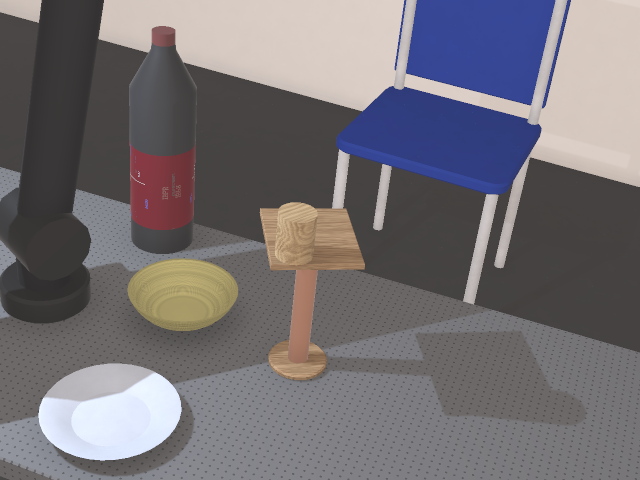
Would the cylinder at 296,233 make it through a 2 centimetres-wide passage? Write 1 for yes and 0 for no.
0
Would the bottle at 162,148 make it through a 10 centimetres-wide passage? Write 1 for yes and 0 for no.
1
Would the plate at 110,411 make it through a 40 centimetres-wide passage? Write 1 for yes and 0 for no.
1
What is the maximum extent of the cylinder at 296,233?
About 7 centimetres
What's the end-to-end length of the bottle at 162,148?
About 32 centimetres
